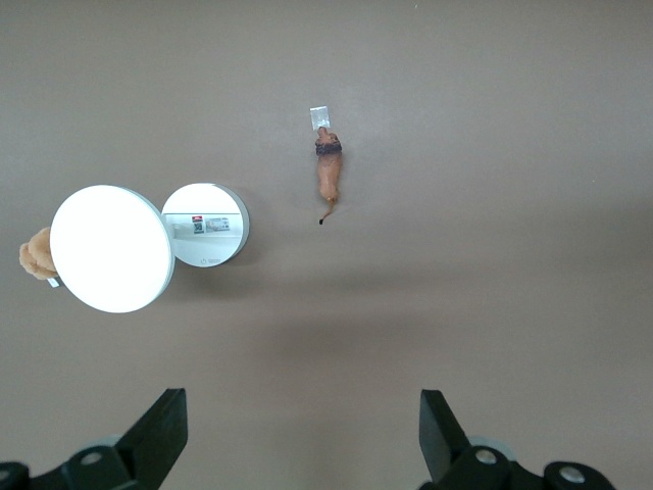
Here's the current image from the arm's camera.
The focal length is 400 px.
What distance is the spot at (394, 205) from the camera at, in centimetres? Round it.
It's about 57 cm away.
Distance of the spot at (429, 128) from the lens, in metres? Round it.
It's roughly 0.55 m from the lens.
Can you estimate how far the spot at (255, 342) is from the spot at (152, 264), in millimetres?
That's roughly 293 mm.
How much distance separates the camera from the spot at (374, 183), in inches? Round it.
22 in or so.
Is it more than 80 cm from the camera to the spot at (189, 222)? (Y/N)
N
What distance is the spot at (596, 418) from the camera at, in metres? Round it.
Approximately 0.61 m.
